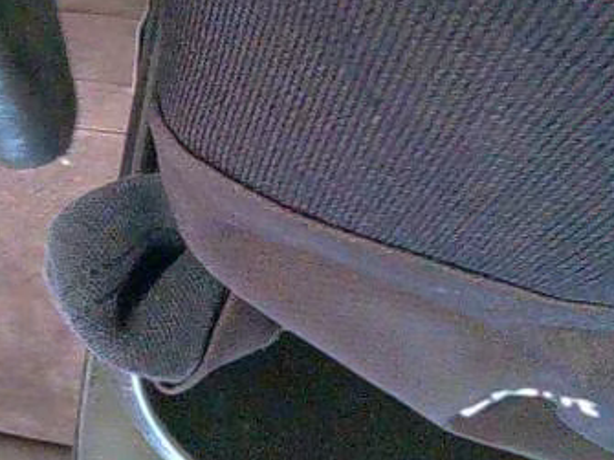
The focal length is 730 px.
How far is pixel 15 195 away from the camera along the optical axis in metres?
0.53

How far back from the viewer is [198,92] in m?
0.09

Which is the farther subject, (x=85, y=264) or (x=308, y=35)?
(x=85, y=264)

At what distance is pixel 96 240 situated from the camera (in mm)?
113

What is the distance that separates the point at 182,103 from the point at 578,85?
0.04 m

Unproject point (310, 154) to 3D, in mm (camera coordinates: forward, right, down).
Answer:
(86, 0, -9)

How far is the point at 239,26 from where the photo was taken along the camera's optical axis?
0.250ft

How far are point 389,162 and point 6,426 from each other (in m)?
0.82

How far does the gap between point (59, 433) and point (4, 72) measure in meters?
0.79

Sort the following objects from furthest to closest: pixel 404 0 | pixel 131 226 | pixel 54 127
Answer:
1. pixel 131 226
2. pixel 54 127
3. pixel 404 0

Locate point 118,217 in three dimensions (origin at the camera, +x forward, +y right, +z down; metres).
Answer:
(0.116, -0.031, -0.002)

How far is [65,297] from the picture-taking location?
109 mm

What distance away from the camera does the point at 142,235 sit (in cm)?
11.7

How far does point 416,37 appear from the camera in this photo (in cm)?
7.1

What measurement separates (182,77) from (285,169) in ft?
0.06

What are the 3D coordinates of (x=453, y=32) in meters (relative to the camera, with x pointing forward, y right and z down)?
(0.070, 0.014, -0.019)

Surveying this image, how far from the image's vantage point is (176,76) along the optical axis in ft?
0.29

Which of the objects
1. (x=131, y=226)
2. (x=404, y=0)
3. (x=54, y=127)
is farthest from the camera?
(x=131, y=226)

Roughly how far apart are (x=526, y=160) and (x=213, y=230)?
43mm

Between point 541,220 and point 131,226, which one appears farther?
point 131,226

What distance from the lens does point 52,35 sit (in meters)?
0.08

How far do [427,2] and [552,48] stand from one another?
1.2 centimetres

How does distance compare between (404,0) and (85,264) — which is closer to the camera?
(404,0)
